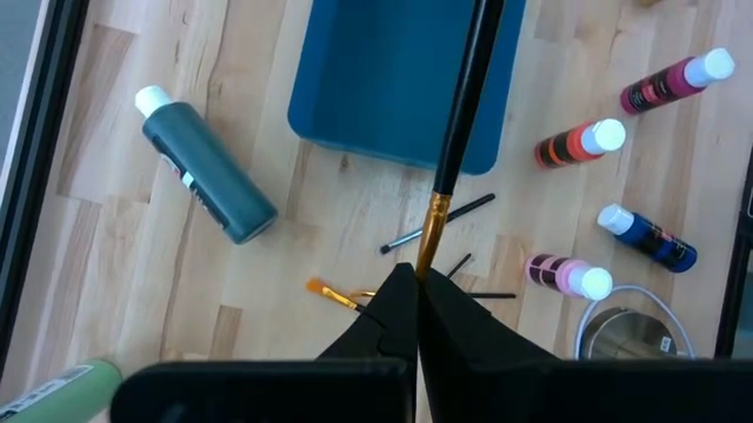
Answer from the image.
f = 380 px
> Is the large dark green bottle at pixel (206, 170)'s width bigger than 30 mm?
yes
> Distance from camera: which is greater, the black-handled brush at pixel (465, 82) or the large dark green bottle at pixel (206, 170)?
large dark green bottle
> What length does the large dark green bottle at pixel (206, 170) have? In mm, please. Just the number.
171
